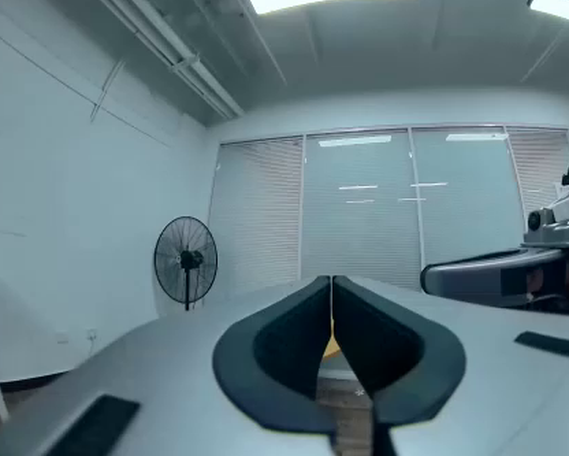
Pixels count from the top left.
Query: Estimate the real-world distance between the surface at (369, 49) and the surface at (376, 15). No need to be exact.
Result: Just about 0.5 m.
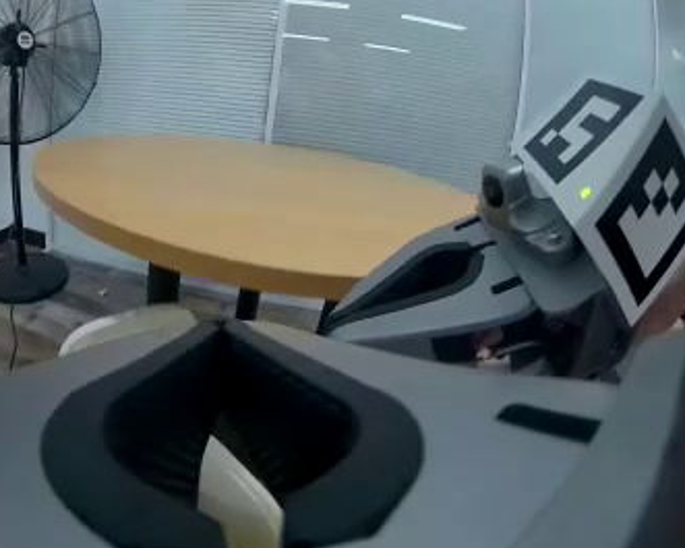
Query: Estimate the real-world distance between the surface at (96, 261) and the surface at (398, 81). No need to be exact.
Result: Just about 1.8 m.
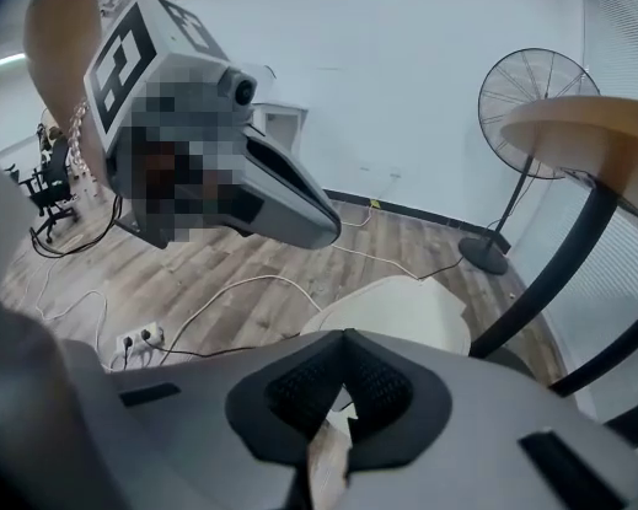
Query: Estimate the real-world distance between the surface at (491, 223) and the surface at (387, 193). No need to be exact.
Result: Just about 1.1 m.
